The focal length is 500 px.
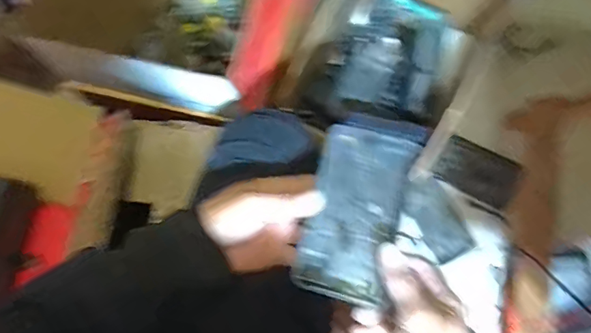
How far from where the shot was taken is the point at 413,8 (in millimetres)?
952

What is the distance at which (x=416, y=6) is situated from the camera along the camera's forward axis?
954 mm

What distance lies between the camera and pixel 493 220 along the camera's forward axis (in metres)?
0.95

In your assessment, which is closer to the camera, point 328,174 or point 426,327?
point 426,327

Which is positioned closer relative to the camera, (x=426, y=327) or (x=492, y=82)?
(x=426, y=327)

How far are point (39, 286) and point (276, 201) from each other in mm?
203

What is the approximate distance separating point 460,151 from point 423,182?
95mm

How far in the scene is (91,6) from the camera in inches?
34.82

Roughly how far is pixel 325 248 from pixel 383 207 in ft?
0.22

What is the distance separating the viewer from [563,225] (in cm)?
88.6

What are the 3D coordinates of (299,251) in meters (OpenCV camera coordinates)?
(0.004, 0.077, 0.457)

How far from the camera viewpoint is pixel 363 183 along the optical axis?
0.48m

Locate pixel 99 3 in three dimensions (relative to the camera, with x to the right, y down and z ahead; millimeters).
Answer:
(-345, -287, 888)

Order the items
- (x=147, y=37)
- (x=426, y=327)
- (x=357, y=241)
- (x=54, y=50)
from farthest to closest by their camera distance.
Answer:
(x=147, y=37)
(x=54, y=50)
(x=357, y=241)
(x=426, y=327)

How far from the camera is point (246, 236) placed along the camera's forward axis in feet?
1.50

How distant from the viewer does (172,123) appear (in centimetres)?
68.9

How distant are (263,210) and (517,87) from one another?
2.745 ft

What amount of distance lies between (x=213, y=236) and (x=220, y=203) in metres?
0.03

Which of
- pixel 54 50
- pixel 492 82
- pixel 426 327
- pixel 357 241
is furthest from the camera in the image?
pixel 492 82

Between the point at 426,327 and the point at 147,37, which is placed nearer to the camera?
the point at 426,327

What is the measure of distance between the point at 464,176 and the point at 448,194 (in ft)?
0.15

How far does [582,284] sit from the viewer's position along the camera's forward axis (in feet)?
2.73

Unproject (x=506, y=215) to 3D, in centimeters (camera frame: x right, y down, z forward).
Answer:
(39.6, 9.2, 94.6)
